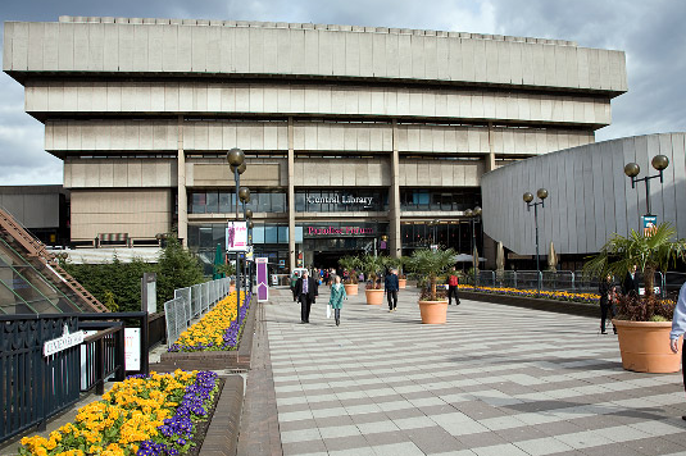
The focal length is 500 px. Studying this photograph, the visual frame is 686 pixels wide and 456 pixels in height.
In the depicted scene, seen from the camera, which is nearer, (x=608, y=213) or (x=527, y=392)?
(x=527, y=392)

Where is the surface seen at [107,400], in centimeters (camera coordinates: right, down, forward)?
(-246, 180, 518)

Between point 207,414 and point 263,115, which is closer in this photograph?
point 207,414

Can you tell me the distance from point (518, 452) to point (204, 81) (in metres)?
52.7

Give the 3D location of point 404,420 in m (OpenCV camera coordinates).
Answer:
(0.75, 2.35, 6.04)

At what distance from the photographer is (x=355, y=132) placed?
55070 mm

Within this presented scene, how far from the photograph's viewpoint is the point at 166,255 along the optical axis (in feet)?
68.8

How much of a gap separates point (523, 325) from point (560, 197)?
1114 inches

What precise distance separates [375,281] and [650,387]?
2169 cm

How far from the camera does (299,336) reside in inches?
584

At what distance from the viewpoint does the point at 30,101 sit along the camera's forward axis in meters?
49.6

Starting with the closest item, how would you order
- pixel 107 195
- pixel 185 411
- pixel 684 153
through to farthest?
pixel 185 411
pixel 684 153
pixel 107 195

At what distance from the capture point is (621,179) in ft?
119

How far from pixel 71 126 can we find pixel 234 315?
1745 inches

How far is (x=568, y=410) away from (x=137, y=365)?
667cm

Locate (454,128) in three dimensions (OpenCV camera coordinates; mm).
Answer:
(12632, -11236, 56883)

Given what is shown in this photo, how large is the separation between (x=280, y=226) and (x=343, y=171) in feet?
30.5

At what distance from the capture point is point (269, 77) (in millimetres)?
52533

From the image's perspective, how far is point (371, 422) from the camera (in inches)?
239

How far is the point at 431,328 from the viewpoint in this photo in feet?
50.9

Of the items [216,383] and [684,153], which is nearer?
[216,383]

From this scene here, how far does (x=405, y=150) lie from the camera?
182ft

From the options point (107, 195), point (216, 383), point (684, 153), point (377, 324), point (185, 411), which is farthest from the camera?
point (107, 195)
